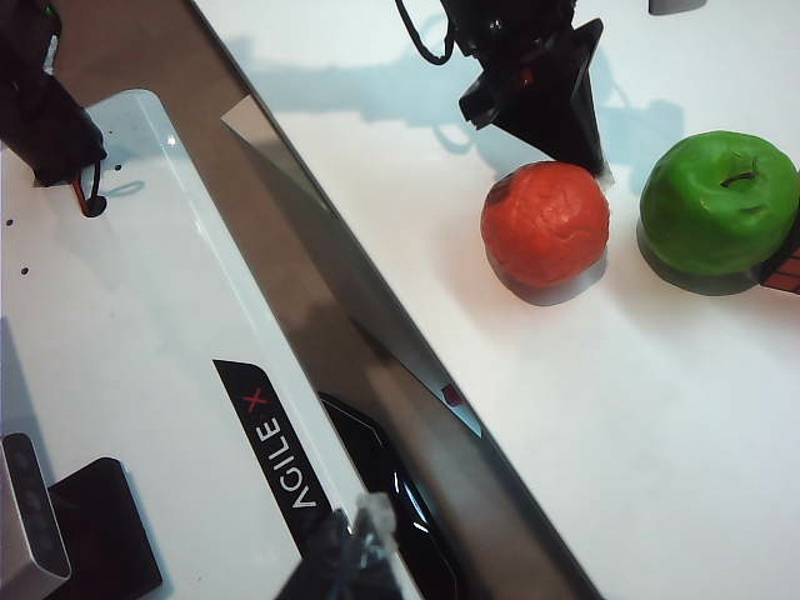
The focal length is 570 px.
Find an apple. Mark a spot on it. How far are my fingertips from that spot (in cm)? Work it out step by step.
Where the fingertips would meet: at (354, 519), depth ~ 9.6 cm
Apple: at (720, 196), depth ~ 29.8 cm
Ahead = object depth - fingertip depth = 29.8 - 9.6 = 20.2 cm
Right of the fingertips ~ 17.2 cm
Down from the fingertips ~ -9.0 cm
Total distance = sqrt(ahead**2 + right**2 + down**2) = sqrt(20.2**2 + 17.2**2 + (-9.0)**2) = 28.0 cm
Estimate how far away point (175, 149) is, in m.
0.457
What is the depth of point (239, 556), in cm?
32.5
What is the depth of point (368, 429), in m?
1.033
